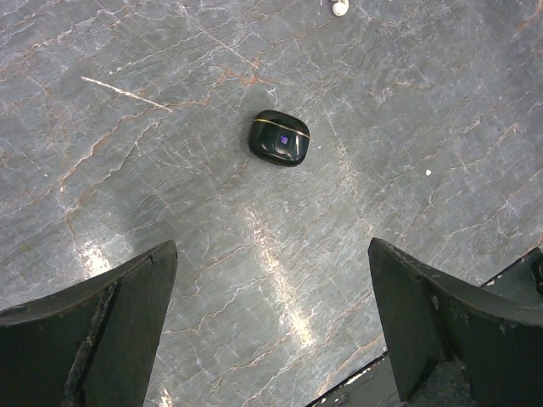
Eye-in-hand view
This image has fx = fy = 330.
The left/right gap between the gripper fingers and the black charging case at [280, 136] measures 0.5 centimeters right.
Projected onto the approach axis, the distance from the fingertips to the black charging case at [280, 136] comes to 14.3 centimeters.
